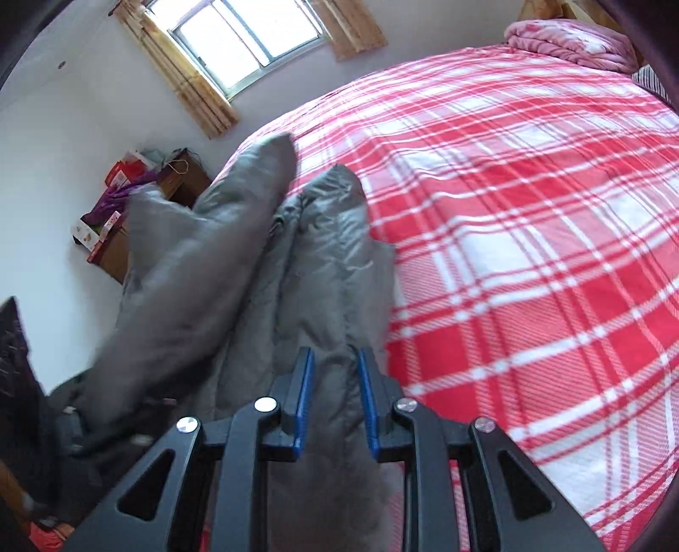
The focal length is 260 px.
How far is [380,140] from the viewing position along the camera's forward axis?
0.341m

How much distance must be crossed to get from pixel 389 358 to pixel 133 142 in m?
3.009

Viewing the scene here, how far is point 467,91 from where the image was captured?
0.329m

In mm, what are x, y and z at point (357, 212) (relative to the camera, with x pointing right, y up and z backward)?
(19, 61, -192)

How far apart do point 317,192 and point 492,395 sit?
197 mm

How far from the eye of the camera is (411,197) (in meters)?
0.240

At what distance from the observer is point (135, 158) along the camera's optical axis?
5.447 ft

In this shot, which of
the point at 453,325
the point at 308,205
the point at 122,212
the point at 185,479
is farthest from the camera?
the point at 122,212

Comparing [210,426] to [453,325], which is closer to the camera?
[210,426]

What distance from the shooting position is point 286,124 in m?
0.768

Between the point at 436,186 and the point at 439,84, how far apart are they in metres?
0.395

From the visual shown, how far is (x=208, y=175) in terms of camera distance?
7.157ft

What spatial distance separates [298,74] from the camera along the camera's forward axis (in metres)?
1.547

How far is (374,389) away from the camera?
0.080 meters

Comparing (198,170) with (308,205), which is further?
(198,170)

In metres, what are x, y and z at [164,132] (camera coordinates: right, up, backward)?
(-1.576, 1.515, -1.760)

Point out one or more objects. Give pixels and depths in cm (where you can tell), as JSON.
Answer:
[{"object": "jacket", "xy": [322, 263], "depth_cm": 16.6}, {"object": "curtained window", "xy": [246, 38]}, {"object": "cluttered wooden desk", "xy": [111, 257], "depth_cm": 139.5}, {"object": "bed", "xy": [530, 237], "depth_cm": 15.0}]

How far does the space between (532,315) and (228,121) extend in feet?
7.755
